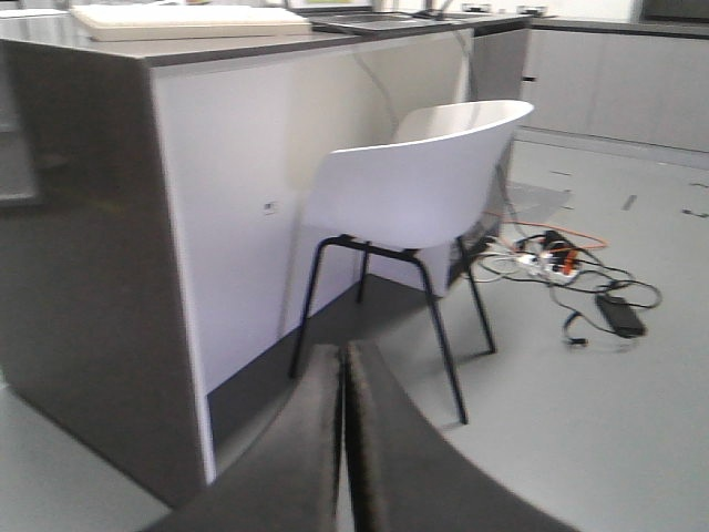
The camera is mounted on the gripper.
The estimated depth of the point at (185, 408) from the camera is 1013 mm.
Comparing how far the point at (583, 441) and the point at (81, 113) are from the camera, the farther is the point at (583, 441).
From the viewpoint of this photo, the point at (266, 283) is 1553 mm away.
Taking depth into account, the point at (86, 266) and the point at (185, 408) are 326 mm apart.
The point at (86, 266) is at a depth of 1043 mm.
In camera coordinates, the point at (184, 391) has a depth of 995 mm.
